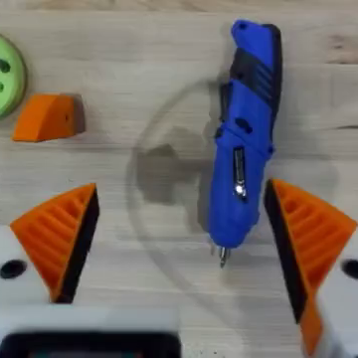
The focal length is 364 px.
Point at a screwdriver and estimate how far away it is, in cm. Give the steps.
Location: (243, 144)
Edge pixels: (230, 249), (258, 24)
Span in pixels = sqrt((258 - 230)^2 + (249 - 24)^2) = 227 px
Real span ≈ 20.1 cm
Distance = focal length * real span / span in pixels = 364 * 20.1 / 227 = 32.2 cm
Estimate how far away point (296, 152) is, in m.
0.358
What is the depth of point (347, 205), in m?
0.364
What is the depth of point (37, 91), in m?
0.363
